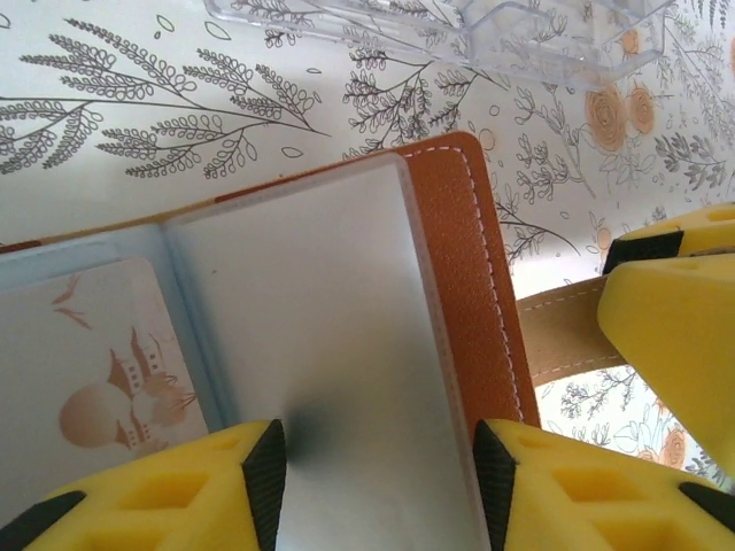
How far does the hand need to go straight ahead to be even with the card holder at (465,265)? roughly 1.4 cm
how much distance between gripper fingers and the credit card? roughly 5.9 cm
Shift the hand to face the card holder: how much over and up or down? right by 1.7 cm, then up by 3.4 cm
